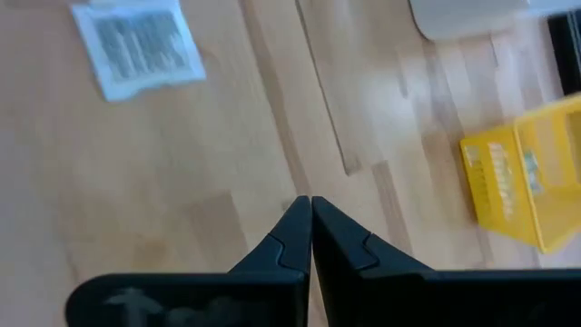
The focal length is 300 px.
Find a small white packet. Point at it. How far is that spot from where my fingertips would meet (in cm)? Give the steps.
Where the fingertips would meet: pixel (318, 213), depth ≈ 10.9 cm
Small white packet: pixel (142, 49), depth ≈ 16.8 cm
Ahead = object depth − fingertip depth = 16.8 − 10.9 = 5.9 cm
Right of the fingertips ≈ -9.5 cm
Down from the fingertips ≈ -8.3 cm
Straight-line distance = √(ahead² + right² + down²) = √(5.9² + (-9.5)² + (-8.3)²) = 13.9 cm
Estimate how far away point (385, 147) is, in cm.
24.2
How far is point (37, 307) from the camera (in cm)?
14.1
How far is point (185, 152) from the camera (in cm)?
17.5
